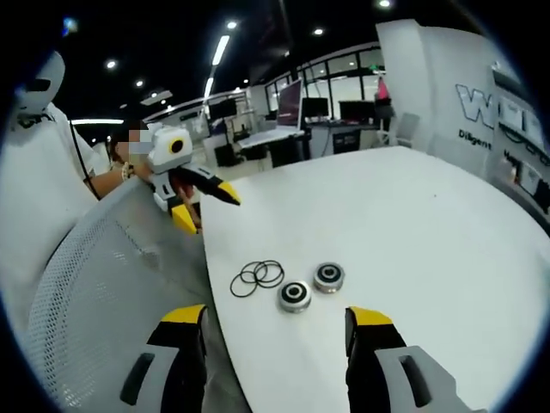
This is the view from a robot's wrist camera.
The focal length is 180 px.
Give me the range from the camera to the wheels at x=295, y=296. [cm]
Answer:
Its depth is about 20.0 centimetres.
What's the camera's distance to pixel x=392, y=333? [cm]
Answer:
Approximately 6.1 centimetres.
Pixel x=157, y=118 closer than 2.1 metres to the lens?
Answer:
no
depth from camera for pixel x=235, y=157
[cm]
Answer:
Somewhere near 353.5 centimetres.
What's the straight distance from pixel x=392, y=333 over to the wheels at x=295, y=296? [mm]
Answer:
About 148 millimetres apart.
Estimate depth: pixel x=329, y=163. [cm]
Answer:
That's 64.9 centimetres.
